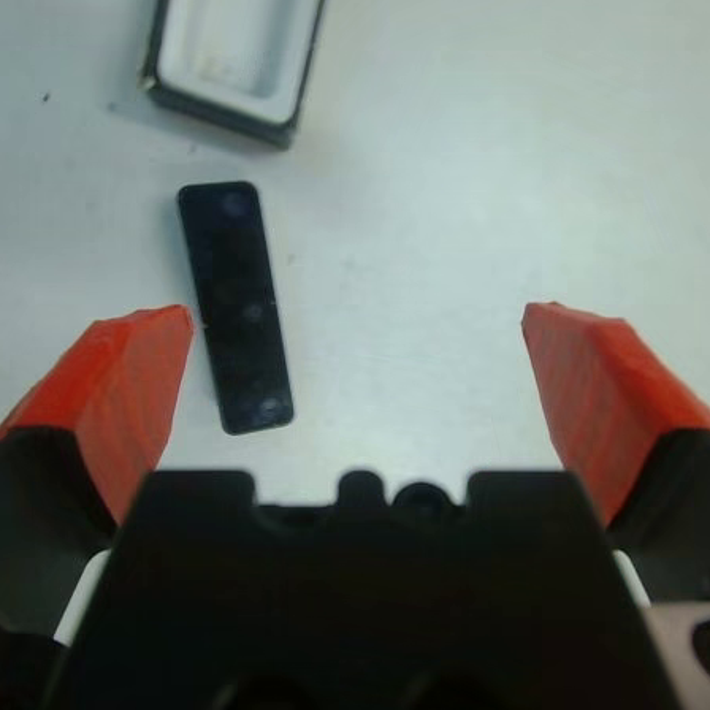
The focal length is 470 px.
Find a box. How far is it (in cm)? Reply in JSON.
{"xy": [240, 37], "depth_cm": 16.3}
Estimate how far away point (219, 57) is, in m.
0.16
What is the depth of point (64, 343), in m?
0.17
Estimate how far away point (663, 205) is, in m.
0.22
